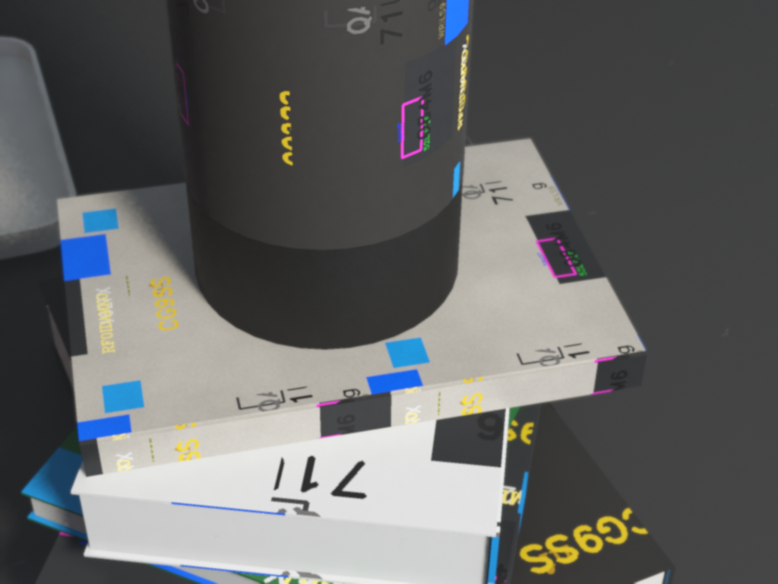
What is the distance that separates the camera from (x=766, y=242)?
64.3 cm

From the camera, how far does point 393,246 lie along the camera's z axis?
0.413 metres

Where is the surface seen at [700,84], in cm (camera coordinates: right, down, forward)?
(16.7, -11.1, 74.5)

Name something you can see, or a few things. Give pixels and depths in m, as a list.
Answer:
- book (268, 394): 0.418 m

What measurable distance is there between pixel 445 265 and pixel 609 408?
15.1cm

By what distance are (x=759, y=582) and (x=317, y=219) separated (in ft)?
0.720

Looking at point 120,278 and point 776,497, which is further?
point 776,497

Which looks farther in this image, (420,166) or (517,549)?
(517,549)

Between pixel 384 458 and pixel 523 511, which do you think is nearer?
pixel 384 458

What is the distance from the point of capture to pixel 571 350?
0.433 meters

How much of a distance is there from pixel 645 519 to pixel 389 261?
0.551 ft

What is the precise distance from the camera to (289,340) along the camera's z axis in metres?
0.432

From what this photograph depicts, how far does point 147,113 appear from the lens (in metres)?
0.719

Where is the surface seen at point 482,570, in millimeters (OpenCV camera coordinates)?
(28, 82, 411)

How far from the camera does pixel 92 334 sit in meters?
0.437

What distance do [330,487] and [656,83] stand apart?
1.343 ft

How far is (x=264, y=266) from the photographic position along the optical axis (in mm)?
415

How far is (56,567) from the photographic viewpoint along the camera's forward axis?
0.440 metres
